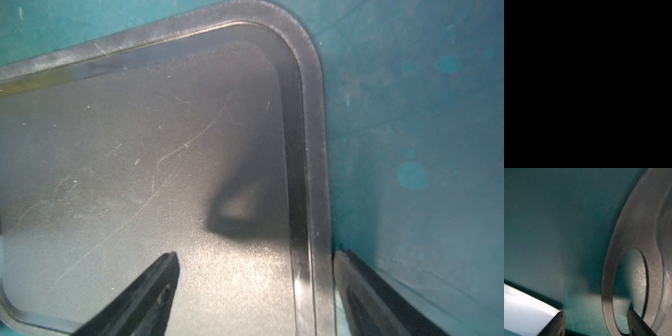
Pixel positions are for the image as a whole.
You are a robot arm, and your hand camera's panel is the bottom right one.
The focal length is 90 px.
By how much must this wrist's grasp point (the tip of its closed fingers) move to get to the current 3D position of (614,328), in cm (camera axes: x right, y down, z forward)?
(2.1, 2.6, 0.8)

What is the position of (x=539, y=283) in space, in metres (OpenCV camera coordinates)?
(-0.046, 0.029, 0.094)

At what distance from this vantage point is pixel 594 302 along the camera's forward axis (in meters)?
0.090

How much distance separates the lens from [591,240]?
0.219 ft

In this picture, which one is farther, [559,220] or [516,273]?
[516,273]

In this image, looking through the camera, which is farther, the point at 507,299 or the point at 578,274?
the point at 507,299

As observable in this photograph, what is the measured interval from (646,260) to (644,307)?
0.048 meters

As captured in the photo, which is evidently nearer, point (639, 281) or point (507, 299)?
point (639, 281)

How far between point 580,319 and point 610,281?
0.061 metres

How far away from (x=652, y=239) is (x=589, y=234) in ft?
0.134

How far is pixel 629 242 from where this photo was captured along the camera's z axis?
0.198 feet

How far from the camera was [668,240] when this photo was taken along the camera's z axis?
0.181ft

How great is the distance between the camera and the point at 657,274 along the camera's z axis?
0.213 feet

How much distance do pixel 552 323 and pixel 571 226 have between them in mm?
71

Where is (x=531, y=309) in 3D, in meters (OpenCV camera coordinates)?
(-0.063, 0.061, 0.110)

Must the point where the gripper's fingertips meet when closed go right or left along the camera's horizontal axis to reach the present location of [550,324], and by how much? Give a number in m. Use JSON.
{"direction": "left", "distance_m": 0.038}

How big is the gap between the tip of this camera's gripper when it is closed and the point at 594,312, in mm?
5

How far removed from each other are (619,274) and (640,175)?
2.35 inches

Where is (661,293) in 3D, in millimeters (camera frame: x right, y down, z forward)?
(60, 32, 71)

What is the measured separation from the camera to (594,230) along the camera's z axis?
63mm

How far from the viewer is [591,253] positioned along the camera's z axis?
0.070 meters

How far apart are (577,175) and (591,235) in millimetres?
32

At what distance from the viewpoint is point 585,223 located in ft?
0.207

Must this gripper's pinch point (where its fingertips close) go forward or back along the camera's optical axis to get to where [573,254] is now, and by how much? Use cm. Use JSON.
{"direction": "back", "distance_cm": 1.9}

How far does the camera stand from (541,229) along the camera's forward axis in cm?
7.1
